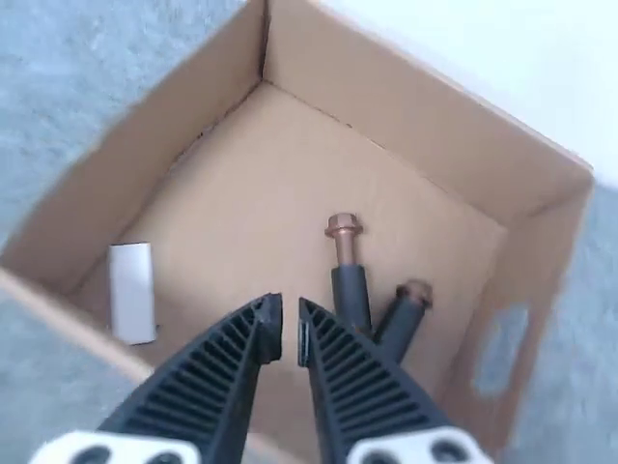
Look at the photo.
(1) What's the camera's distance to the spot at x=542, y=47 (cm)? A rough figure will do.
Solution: 25 cm
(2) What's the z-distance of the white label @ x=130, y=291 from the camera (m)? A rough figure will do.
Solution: 0.21 m
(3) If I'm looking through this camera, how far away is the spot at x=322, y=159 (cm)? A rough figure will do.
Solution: 26 cm
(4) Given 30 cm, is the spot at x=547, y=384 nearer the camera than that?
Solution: Yes
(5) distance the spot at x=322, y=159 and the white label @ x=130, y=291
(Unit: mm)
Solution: 129 mm
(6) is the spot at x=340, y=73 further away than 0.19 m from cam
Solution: Yes
